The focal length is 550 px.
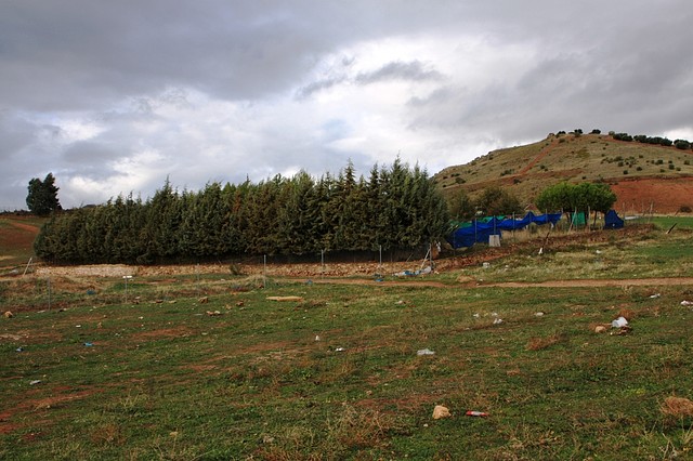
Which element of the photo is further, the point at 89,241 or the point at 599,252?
the point at 89,241

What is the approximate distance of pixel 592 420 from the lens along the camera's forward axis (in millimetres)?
6023

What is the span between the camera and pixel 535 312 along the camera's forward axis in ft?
48.6

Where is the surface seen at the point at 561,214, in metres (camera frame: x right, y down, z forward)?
(16.77, -1.23, 43.09)

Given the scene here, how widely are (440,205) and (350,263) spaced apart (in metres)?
7.43

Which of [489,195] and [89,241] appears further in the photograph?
[489,195]

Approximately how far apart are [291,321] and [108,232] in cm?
4001

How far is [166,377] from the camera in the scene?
11.2 metres

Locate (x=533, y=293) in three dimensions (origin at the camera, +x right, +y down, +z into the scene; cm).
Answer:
(645, 219, 1906)

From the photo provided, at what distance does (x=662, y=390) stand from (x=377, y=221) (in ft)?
102

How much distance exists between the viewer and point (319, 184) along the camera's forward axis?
41562 millimetres

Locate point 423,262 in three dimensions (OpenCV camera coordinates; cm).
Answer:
(468, 193, 3341)

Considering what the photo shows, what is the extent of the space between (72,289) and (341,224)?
688 inches

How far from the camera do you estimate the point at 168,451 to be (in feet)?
20.3

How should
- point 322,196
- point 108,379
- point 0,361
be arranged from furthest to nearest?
point 322,196
point 0,361
point 108,379

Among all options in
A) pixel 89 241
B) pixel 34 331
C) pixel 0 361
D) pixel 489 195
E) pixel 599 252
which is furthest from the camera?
pixel 489 195

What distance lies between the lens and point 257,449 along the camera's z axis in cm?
608

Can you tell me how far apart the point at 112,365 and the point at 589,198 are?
42.9m

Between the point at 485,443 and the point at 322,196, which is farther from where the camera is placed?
the point at 322,196

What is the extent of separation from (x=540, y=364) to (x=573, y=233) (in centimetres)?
3233

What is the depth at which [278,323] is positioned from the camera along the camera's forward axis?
57.6ft

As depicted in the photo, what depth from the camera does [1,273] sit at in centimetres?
5038

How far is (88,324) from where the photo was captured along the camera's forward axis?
1912 cm
